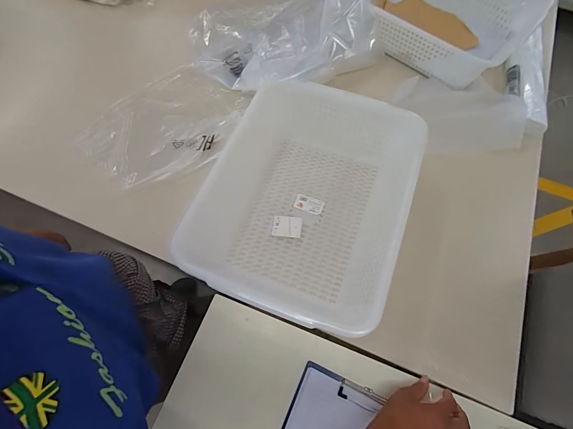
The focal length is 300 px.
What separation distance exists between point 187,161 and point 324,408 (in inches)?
22.20

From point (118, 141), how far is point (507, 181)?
908 mm

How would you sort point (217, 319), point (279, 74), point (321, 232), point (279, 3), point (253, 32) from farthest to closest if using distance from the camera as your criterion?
point (279, 3), point (253, 32), point (279, 74), point (321, 232), point (217, 319)

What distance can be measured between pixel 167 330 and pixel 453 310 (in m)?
0.554

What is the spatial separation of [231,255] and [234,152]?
236 mm

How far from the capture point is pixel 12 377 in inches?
7.66

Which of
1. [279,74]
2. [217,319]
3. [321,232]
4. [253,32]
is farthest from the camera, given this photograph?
[253,32]

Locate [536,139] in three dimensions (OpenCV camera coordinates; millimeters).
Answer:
(547, -164, 649)

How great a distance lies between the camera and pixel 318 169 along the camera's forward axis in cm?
67.3

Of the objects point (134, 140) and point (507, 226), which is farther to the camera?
point (134, 140)

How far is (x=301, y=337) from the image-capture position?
1.767ft

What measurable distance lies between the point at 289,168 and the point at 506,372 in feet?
1.840

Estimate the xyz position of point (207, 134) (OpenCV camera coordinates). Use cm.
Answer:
(-18.8, -19.0, 70.7)

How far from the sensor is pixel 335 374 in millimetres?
511

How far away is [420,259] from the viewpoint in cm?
67.6

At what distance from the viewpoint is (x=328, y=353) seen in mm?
527

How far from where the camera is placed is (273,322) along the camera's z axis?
0.550 meters

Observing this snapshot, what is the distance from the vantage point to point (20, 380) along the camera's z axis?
7.76 inches

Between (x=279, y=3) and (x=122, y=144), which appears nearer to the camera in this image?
(x=122, y=144)

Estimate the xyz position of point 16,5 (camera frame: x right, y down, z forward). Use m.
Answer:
(-0.830, -0.643, 0.920)

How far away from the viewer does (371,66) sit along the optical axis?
791mm

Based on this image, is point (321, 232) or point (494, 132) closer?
point (321, 232)
